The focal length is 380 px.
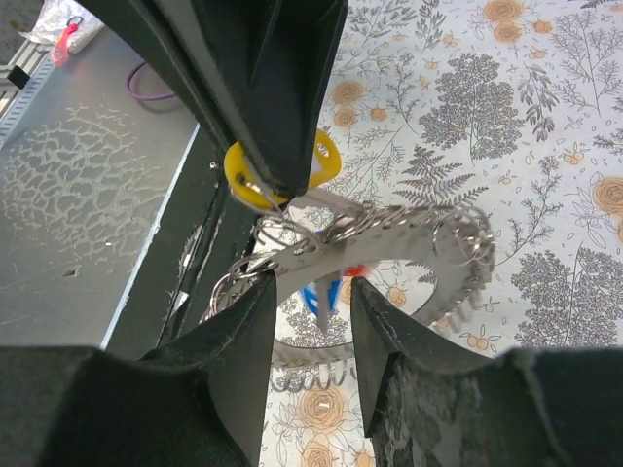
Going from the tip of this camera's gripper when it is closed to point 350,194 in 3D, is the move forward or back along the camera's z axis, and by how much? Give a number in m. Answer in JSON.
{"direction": "forward", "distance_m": 0.258}

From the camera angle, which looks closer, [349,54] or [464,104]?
[464,104]

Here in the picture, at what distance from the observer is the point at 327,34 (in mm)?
135

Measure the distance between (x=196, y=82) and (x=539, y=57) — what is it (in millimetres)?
453

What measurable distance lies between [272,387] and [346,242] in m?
0.24

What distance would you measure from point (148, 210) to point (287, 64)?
38.4 centimetres

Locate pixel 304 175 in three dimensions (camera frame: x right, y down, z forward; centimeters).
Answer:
(-0.3, -1.9, 11.5)

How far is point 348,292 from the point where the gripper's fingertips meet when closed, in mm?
218

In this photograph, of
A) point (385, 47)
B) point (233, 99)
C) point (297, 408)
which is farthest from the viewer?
point (385, 47)

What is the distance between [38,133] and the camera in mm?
577

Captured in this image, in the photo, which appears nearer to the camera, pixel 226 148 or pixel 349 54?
pixel 226 148

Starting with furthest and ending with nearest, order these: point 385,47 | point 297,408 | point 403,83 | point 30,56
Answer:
point 30,56 > point 385,47 > point 403,83 > point 297,408

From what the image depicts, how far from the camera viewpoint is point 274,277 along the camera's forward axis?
0.467 ft

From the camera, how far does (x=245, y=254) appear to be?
1.328 ft

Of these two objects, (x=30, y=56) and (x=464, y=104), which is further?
(x=30, y=56)

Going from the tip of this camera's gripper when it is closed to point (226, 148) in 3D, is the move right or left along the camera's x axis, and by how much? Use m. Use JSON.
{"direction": "left", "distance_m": 0.027}

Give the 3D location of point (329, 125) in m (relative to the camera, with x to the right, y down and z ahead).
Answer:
(0.017, -0.135, 0.455)

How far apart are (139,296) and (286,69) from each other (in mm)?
356

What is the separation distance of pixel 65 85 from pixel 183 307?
477mm

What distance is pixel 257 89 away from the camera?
114mm

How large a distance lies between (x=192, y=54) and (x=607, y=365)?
120 millimetres

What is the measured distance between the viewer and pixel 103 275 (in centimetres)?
43.3

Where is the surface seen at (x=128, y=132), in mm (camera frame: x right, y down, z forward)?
(-261, -147, 529)

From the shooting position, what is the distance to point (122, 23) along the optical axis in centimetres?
12.5

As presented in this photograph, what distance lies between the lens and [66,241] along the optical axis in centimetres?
46.8

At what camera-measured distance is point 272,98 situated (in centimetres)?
11.7

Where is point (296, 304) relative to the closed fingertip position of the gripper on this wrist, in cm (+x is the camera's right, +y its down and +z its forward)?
(-1.7, 4.5, 22.0)
